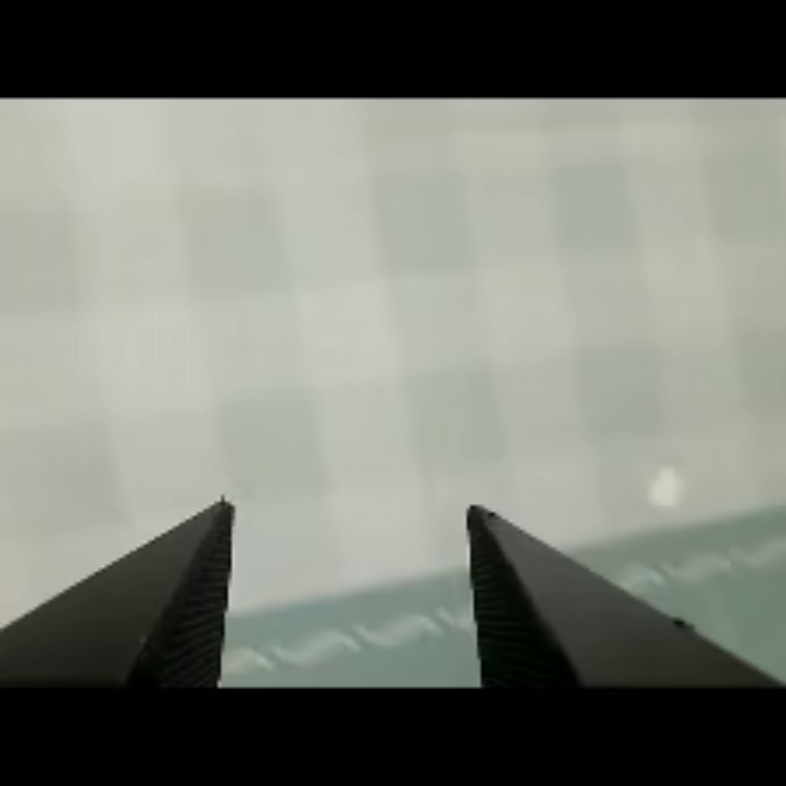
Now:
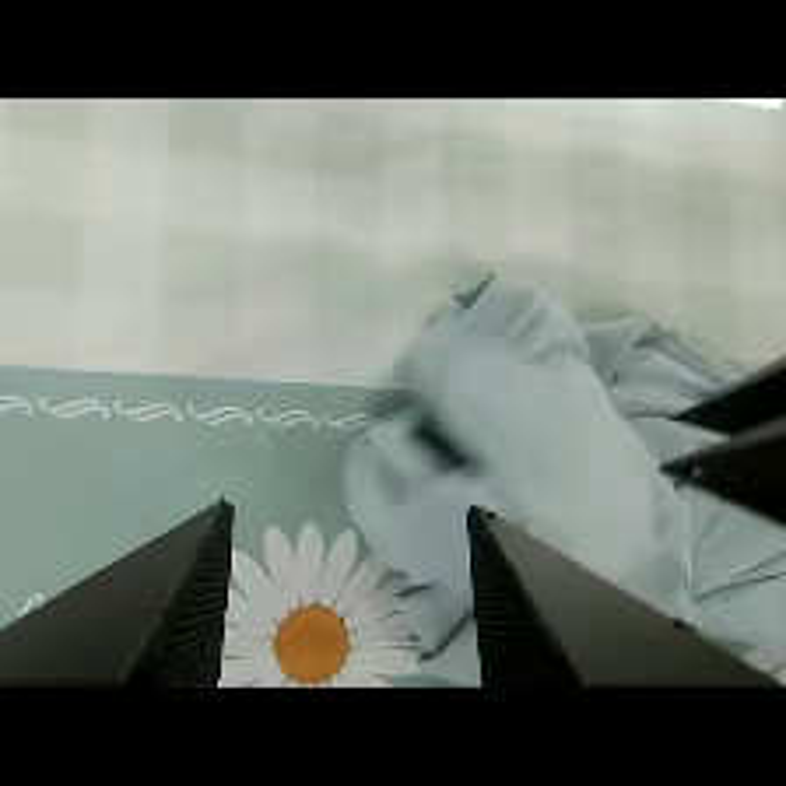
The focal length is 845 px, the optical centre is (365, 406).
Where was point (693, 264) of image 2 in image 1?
[745, 307]
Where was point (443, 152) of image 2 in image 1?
[381, 225]
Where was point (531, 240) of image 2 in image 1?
[519, 325]
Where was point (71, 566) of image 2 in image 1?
out of view
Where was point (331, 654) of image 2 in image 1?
out of view
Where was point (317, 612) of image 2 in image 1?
out of view
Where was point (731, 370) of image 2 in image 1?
out of view
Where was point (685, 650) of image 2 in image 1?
on the gripper
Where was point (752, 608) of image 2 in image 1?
out of view
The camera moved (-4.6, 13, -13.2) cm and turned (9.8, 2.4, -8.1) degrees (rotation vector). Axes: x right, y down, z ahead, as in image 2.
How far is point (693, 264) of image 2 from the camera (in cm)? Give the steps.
Same point in image 1: (745, 307)
Lens distortion: small
Corrected for the turn = (745, 307) rotated by (-9.8, -2.4, 8.1) degrees = (703, 503)
Shift in y = 503 - 264 = 239 px
Pixels from centre = 503 - 406 = 97 px
Depth = (focal length * move down - pixels from centre * move ahead) / shift = (845 * 13 - 97 * (-13.2)) / 239 = (10985 - (-1280.4)) / 239 = 12265.4 / 239 = 51.3 cm
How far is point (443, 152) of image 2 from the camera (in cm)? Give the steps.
Same point in image 1: (381, 225)
Lens distortion: small
Corrected for the turn = (381, 225) rotated by (-9.8, -2.4, 8.1) degrees = (360, 373)
Shift in y = 373 - 152 = 221 px
Pixels from centre = 373 - 406 = -33 px
Depth = (focal length * move down - pixels from centre * move ahead) / shift = (845 * 13 - (-33) * (-13.2)) / 221 = (10985 - 435.6) / 221 = 10549.4 / 221 = 47.7 cm
